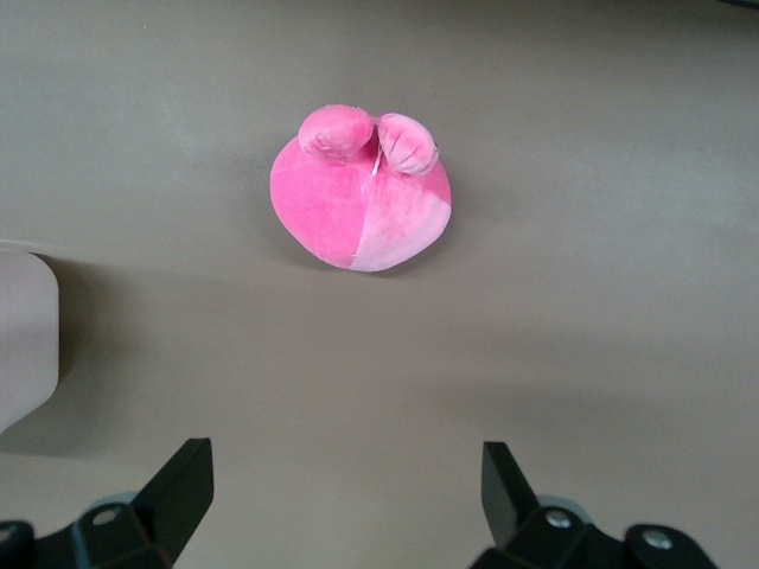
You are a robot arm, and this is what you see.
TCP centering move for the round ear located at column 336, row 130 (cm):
2 to the left, 15 up
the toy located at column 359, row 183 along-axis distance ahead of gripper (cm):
25
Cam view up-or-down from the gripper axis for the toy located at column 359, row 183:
up
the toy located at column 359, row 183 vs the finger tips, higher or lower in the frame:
higher
